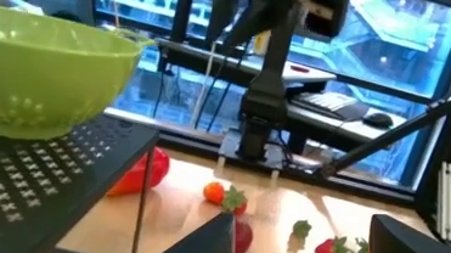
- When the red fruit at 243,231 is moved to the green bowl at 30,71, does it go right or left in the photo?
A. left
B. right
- A.
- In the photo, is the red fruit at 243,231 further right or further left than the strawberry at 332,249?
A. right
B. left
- B.
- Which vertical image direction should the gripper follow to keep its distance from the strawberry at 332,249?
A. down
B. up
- B.
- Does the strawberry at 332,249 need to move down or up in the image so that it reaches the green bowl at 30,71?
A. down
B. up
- B.
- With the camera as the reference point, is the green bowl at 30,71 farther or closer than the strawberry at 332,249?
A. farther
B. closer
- B.
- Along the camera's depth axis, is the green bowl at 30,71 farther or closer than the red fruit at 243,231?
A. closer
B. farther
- A.
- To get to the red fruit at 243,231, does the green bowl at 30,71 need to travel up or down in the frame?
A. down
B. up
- A.
